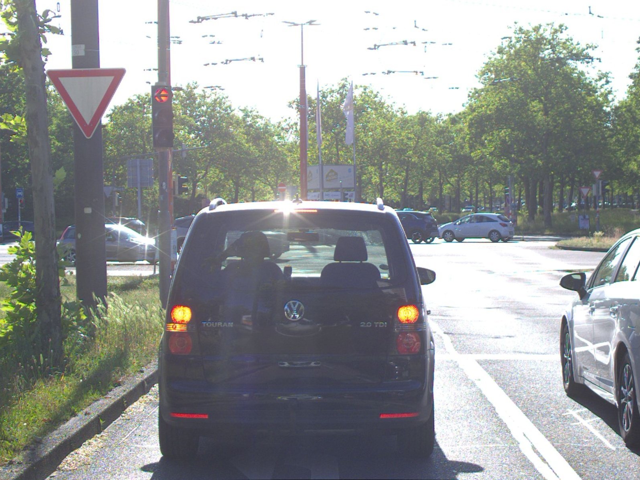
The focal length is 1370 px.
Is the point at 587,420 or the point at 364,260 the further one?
the point at 587,420

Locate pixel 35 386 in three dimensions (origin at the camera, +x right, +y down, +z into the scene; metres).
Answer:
(-2.18, 1.11, 10.50)

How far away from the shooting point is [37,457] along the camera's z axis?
318 inches

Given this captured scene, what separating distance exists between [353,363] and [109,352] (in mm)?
5493

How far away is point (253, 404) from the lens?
790 centimetres

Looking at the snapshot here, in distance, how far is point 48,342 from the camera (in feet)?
39.3

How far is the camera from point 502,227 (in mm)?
69296

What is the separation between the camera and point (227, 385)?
26.4 ft

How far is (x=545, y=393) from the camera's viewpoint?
12.0 m

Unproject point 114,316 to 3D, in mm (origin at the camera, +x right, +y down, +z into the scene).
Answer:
(-2108, 775, 14069)

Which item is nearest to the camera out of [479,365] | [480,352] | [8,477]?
[8,477]

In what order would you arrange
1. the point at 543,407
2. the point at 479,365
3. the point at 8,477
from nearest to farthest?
the point at 8,477, the point at 543,407, the point at 479,365

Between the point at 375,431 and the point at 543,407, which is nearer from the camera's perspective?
the point at 375,431

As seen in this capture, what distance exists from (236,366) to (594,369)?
13.6 ft

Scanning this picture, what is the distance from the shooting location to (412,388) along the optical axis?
8.05 m

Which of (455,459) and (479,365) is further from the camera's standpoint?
(479,365)

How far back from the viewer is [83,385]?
433 inches

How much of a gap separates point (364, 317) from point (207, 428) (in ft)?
3.66

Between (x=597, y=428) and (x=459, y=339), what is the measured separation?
24.4 feet

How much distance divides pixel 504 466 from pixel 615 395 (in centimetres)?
176

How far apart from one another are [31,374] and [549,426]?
13.6ft

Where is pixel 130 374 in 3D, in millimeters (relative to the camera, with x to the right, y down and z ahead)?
(-1650, 1164, 11976)

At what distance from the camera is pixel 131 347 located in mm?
13382
